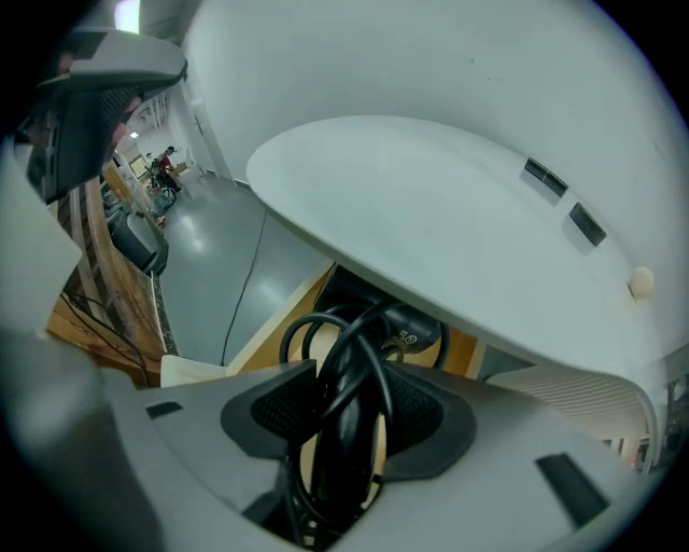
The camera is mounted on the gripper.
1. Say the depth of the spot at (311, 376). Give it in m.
about 0.092 meters
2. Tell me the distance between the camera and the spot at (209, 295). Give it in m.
about 0.975 meters
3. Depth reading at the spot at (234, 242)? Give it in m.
about 1.235 meters
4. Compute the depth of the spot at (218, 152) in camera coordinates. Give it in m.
about 1.355 meters
